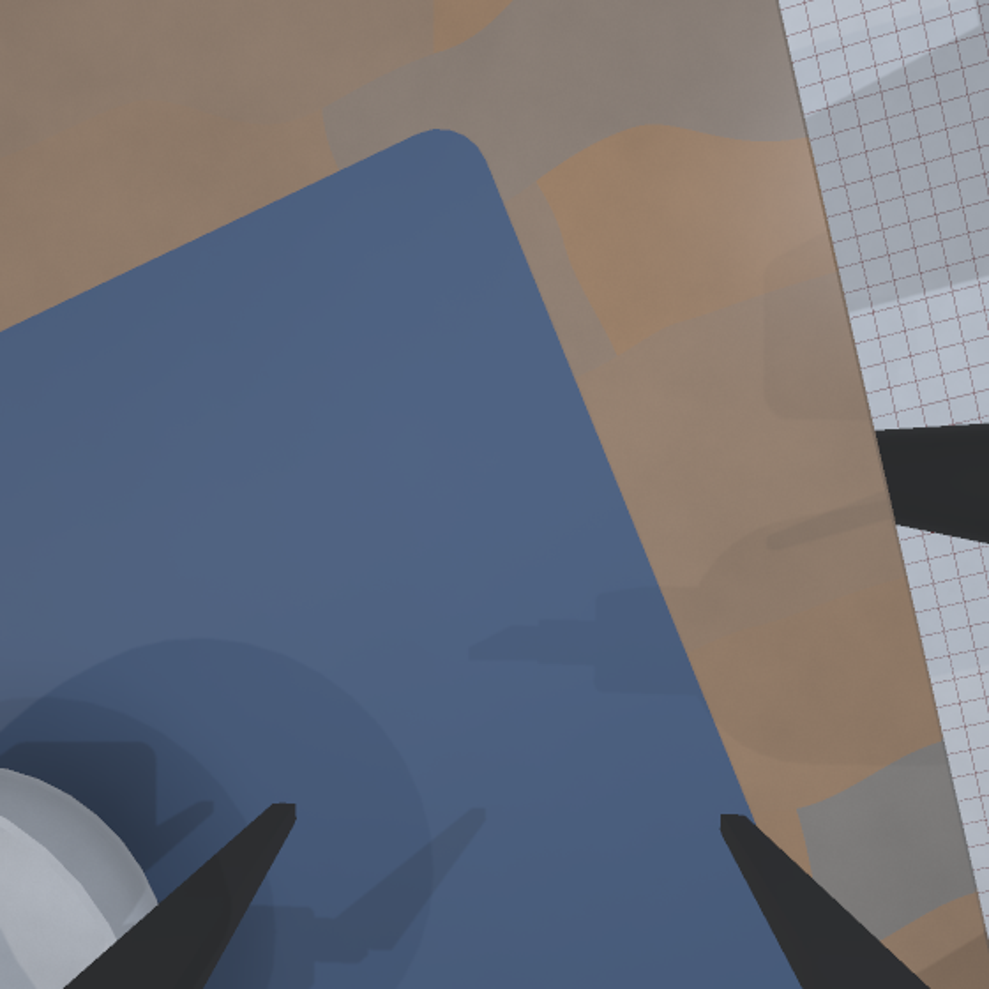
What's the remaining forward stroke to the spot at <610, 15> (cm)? 8.6 centimetres.
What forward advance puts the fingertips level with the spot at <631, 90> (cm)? 8.6 centimetres.
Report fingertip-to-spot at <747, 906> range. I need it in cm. 14.5 centimetres.
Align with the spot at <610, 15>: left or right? Right.
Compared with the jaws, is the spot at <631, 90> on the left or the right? Right.
